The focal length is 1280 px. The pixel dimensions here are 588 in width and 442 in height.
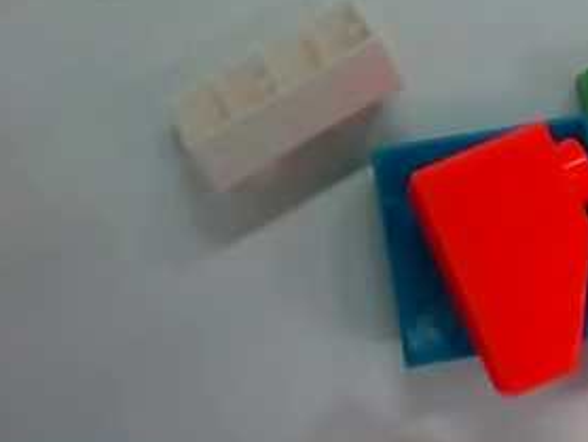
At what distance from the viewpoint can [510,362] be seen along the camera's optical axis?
16.8cm

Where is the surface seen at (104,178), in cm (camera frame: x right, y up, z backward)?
(-2.9, 0.7, -19.8)

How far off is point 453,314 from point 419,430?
0.072 feet

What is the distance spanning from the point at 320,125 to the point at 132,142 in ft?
0.105

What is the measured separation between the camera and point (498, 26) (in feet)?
0.636

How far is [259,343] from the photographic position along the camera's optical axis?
19.7cm

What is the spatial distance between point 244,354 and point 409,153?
0.133 feet

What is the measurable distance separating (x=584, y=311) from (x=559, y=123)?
2.7cm

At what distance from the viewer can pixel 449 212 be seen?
169 millimetres

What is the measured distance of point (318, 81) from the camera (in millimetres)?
182

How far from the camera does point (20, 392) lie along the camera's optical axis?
0.654 ft

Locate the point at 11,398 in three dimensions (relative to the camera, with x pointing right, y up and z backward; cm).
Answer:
(-4.3, -2.7, -19.9)

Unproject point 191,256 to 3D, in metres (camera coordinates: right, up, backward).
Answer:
(-0.016, -0.005, -0.197)

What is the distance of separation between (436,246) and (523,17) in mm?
42

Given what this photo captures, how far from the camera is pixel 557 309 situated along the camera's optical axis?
0.551 feet

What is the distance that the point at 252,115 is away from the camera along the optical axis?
183 millimetres

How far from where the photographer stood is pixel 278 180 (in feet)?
0.644

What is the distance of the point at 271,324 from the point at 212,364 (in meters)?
0.011
